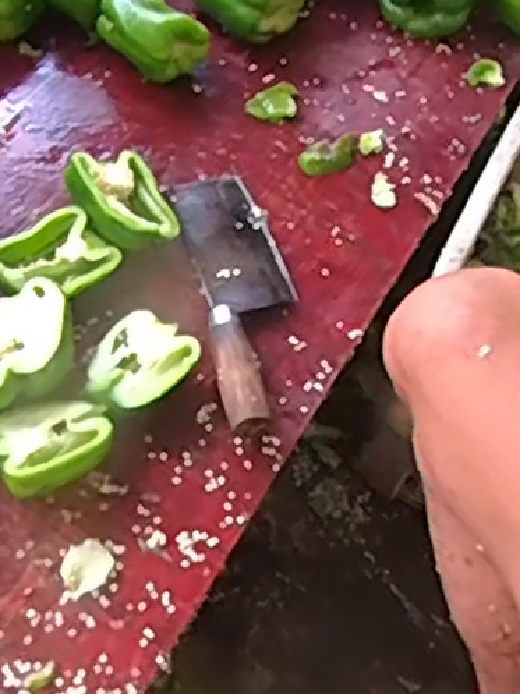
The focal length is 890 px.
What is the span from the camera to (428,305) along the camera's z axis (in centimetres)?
52.0

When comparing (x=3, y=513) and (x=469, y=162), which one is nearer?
(x=3, y=513)

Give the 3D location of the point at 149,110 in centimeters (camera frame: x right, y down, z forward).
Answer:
(-9.4, -20.2, 74.6)

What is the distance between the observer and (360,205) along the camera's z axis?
0.73 metres

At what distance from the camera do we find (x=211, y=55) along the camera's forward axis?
30.71 inches

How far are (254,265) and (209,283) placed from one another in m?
0.04

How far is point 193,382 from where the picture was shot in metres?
0.63

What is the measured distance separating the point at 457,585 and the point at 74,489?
24.6 centimetres

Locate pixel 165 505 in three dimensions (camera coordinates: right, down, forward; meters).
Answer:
(-0.061, 0.100, 0.575)

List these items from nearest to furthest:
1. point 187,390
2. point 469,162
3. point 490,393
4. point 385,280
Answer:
point 490,393 < point 187,390 < point 385,280 < point 469,162

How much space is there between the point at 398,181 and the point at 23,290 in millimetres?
333

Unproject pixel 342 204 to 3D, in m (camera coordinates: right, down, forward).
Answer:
(0.068, -0.118, 0.729)

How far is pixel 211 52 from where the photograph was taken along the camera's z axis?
780 mm

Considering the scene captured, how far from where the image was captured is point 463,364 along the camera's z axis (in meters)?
0.50

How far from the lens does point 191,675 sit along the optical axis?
787 millimetres

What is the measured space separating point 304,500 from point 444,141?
0.37 m

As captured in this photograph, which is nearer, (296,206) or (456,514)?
(456,514)

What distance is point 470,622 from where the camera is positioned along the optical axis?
1.894 feet

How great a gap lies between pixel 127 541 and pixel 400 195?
369mm

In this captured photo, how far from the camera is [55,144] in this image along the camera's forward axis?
72.1 cm

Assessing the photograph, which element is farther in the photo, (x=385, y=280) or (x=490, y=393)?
(x=385, y=280)

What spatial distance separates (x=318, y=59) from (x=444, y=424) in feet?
1.40

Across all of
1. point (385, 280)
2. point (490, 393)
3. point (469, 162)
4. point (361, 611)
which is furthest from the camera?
point (361, 611)
